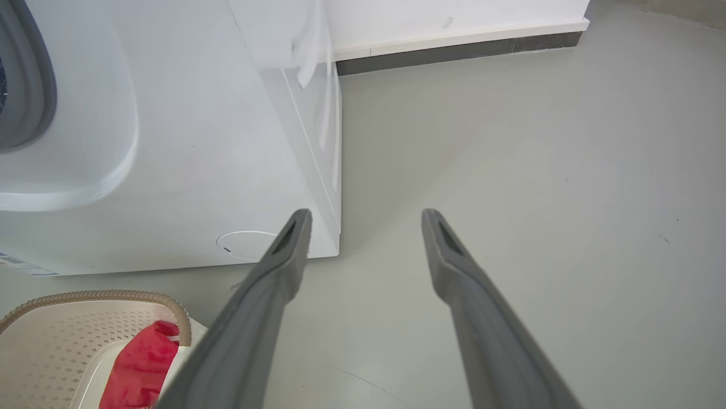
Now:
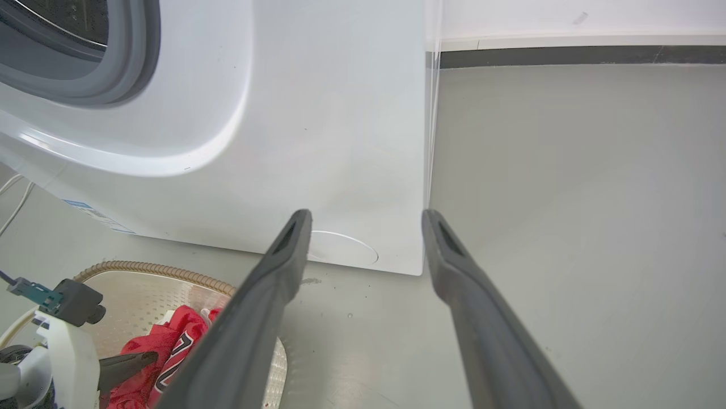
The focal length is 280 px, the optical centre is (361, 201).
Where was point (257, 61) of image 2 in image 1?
[139, 101]
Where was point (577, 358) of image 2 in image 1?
hidden
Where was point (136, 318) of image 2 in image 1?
[73, 354]
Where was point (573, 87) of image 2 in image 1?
[451, 81]
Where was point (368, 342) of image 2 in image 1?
[302, 323]
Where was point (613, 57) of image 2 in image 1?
[480, 51]
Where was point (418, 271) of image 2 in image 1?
[335, 252]
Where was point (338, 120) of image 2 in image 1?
[217, 137]
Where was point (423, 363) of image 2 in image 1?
[349, 328]
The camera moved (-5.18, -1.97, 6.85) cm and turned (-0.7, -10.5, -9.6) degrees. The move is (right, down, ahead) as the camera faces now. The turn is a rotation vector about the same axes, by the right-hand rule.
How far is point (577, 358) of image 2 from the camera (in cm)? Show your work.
Match in image 1: hidden, so can't triangulate
Estimated depth: about 32.7 cm
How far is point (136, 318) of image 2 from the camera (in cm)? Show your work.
Match in image 1: (73, 354)
Lens distortion: too large to triangulate
Estimated depth: about 40.9 cm
